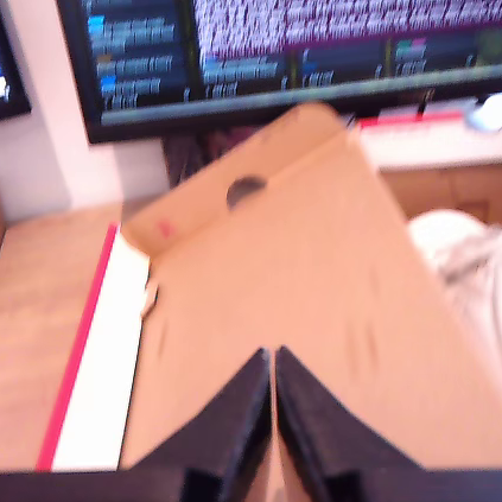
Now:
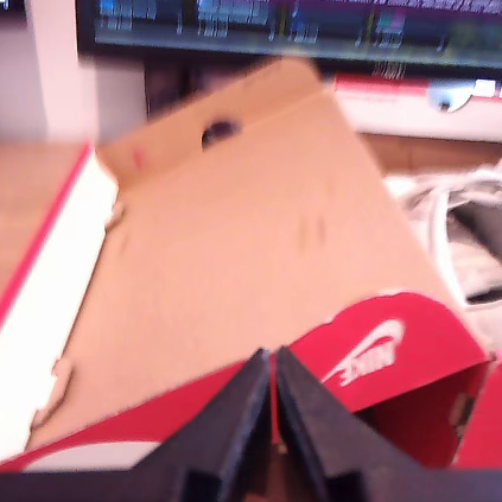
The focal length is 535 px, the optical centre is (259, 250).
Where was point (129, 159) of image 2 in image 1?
[156, 231]
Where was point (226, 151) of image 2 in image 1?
[253, 212]
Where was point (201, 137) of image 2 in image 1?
[225, 198]
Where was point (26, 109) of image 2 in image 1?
[47, 185]
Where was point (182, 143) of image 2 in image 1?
[206, 208]
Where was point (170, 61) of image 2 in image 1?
[182, 126]
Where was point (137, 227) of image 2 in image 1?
[172, 317]
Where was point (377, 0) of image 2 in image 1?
[398, 29]
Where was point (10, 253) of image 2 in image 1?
[48, 360]
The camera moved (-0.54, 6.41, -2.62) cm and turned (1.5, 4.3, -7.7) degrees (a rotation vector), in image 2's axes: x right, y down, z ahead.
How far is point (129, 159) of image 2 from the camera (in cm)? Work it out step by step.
In image 1: (156, 231)
Lens distortion: small
Corrected for the turn = (156, 231) rotated by (-1.5, -4.3, 7.7) degrees = (117, 228)
Disparity in y = 228 − 159 = 69 px
Pixels from centre = 228 − 250 = -22 px
Depth = (focal length × move down − pixels from centre × move ahead) ÷ disparity = (535 × 6.41 − (-22) × (-2.62)) ÷ 69 = (3429.35 − 57.64) ÷ 69 = 3371.71 ÷ 69 = 48.9 cm
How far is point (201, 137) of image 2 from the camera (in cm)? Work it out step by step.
In image 1: (225, 198)
Lens distortion: small
Corrected for the turn = (225, 198) rotated by (-1.5, -4.3, 7.7) degrees = (191, 205)
Disparity in y = 205 − 137 = 68 px
Pixels from centre = 205 − 250 = -45 px
Depth = (focal length × move down − pixels from centre × move ahead) ÷ disparity = (535 × 6.41 − (-45) × (-2.62)) ÷ 68 = (3429.35 − 117.9) ÷ 68 = 3311.45 ÷ 68 = 48.7 cm
